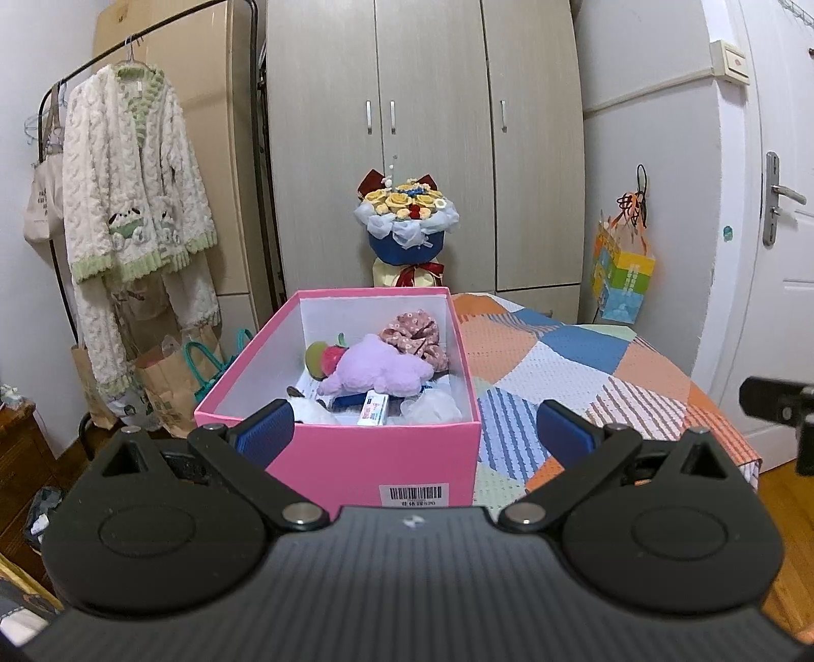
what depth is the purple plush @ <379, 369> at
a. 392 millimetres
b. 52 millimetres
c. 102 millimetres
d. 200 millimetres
a
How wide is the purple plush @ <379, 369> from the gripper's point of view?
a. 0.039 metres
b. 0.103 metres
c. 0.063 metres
b
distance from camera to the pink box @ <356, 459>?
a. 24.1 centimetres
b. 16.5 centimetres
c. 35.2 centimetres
a
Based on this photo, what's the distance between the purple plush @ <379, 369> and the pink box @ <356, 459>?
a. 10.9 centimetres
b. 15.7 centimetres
b
